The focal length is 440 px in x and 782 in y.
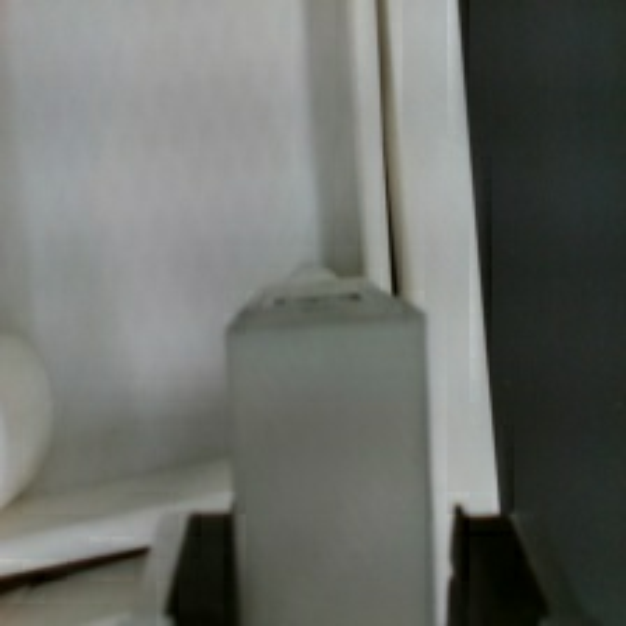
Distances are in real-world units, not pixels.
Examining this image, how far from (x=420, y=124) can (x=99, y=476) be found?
0.438ft

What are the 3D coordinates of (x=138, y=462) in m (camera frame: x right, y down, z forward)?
(-0.066, 0.032, 0.164)

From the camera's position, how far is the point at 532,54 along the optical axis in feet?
0.513

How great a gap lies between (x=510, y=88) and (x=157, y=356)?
0.137 meters

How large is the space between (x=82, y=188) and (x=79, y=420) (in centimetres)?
4.8

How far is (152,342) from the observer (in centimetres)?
16.1

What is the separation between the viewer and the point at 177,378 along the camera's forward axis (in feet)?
0.530

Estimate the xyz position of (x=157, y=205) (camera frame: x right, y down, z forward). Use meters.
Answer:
(-0.057, -0.021, 0.158)

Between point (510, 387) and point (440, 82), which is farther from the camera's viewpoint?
point (510, 387)

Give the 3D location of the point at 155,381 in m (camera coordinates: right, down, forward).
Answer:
(-0.059, 0.015, 0.162)

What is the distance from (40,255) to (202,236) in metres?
0.060

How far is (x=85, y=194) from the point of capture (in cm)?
15.9

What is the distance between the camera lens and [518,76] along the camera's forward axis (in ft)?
0.515

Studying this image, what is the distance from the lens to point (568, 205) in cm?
15.8

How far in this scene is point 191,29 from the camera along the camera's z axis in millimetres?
155

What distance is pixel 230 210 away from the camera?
0.514 ft

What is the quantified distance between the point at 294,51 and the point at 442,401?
0.083m

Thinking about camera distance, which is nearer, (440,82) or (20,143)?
(440,82)

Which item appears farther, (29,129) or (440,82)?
(29,129)

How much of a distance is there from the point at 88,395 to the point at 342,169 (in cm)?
10.4

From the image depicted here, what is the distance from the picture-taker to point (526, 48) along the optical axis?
15.6cm
